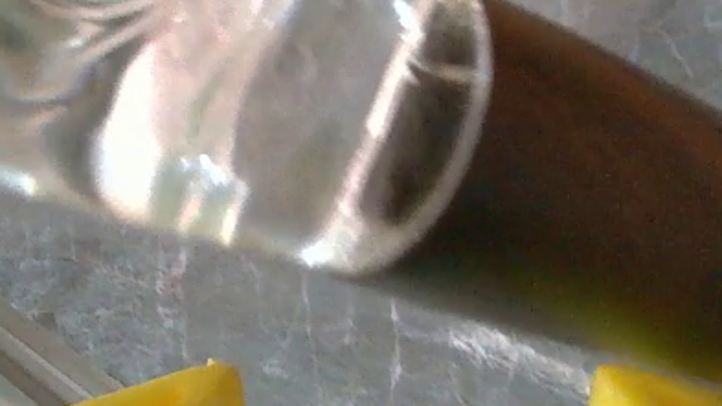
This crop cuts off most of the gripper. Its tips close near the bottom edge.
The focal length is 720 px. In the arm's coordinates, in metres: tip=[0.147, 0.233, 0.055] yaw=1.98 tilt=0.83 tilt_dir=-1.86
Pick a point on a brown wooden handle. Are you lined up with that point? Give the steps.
Brown wooden handle: at (700, 247)
Going straight down, the gripper lands at: (573, 338)
Offset right in the image ≈ 0.046 m
Offset up in the image ≈ 0.026 m
Image right, in the arm's axes = (cos(yaw), sin(yaw)) = (cos(1.98), sin(1.98)) = (-0.398, 0.917)
Image up, in the arm's axes = (-sin(yaw), cos(yaw)) = (-0.917, -0.398)
Move = offset right · image right + offset up · image up = 0.046 · (-0.398, 0.917) + 0.026 · (-0.917, -0.398) = (-0.042, 0.032) m
New position = tip + move = (0.147, 0.233) + (-0.042, 0.032) = (0.105, 0.265) m
Length of the move = √((-0.042)² + 0.032²) = 0.053 m
Lined up (within 0.02 m)? 0.053 ≥ 0.02, so no
